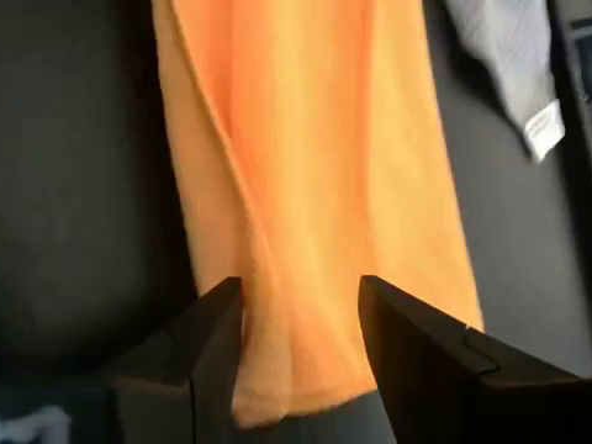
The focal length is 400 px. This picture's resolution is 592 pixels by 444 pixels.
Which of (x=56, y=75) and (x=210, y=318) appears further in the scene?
(x=56, y=75)

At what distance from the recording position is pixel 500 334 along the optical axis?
10.28 inches

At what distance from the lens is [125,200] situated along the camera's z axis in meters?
0.112

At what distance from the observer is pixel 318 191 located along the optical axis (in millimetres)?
139

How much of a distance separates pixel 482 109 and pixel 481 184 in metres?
0.069

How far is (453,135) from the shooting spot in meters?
0.273

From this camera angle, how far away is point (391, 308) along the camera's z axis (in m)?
0.085

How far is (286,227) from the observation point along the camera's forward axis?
0.121m

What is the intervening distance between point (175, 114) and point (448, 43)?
9.97 inches

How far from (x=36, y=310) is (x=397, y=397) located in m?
0.085

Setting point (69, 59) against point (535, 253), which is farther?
point (535, 253)

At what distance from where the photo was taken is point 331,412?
150 millimetres

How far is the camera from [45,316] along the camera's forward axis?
3.63 inches

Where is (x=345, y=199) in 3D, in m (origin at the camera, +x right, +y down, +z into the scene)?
(0.018, -0.008, 0.149)

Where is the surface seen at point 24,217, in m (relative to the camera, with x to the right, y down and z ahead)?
(-0.067, -0.001, 0.093)

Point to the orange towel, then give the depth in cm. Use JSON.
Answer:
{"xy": [310, 160], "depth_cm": 13.8}

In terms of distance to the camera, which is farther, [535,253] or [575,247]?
[575,247]
